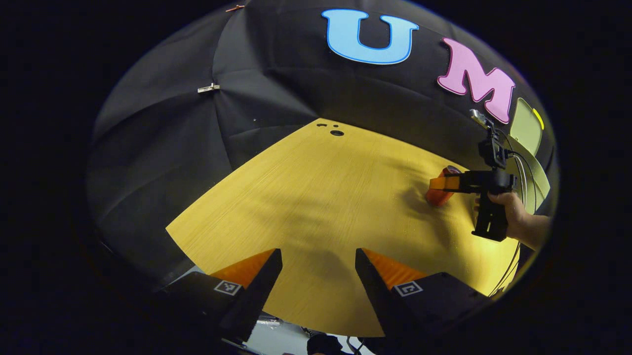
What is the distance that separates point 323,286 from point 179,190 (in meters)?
0.703

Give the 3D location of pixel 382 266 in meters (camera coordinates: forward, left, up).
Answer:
(0.107, -0.056, -0.081)

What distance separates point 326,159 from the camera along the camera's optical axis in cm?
44.8

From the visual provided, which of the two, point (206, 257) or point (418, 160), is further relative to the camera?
point (418, 160)

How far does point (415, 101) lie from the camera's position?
0.402m

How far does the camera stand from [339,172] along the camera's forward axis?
407mm

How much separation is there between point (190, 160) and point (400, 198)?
0.777 metres

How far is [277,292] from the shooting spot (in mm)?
176

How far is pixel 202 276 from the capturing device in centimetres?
6.8

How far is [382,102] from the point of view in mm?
474

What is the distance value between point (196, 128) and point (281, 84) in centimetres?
42.1

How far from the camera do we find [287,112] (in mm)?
639

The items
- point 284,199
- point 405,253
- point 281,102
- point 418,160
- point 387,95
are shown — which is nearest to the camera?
point 405,253

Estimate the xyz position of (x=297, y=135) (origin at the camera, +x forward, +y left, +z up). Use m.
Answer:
(0.564, 0.068, 0.196)

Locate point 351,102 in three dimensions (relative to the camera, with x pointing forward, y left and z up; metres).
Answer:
(0.532, -0.138, 0.346)

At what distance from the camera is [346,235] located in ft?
0.884

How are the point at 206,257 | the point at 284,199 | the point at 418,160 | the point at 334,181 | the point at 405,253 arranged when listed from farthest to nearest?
the point at 418,160
the point at 334,181
the point at 284,199
the point at 405,253
the point at 206,257

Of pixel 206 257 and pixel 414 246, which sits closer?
pixel 206 257

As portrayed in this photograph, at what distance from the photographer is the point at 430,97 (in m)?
0.357

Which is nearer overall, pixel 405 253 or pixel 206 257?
pixel 206 257

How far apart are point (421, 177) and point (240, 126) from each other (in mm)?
755

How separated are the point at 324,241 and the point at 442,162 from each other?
62.4 centimetres

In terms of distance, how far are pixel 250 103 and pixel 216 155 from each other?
309 mm
